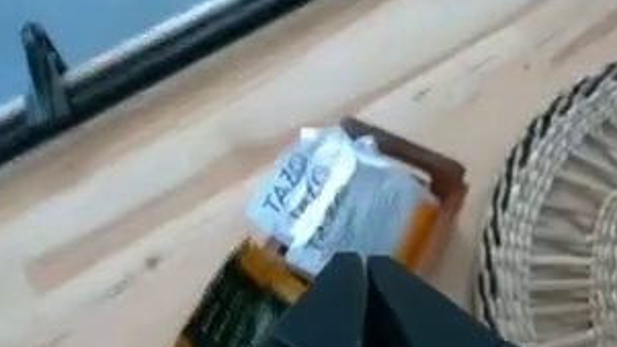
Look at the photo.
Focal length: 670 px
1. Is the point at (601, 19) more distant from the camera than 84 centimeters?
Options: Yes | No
No
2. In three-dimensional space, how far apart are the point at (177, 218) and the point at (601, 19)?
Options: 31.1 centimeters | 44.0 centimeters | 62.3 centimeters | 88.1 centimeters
31.1 centimeters
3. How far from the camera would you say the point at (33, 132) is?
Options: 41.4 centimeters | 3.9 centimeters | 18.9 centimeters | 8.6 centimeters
41.4 centimeters
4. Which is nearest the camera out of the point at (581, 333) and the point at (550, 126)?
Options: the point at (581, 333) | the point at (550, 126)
the point at (581, 333)
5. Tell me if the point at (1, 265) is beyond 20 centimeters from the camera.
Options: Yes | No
Yes
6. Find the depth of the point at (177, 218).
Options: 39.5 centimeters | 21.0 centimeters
39.5 centimeters
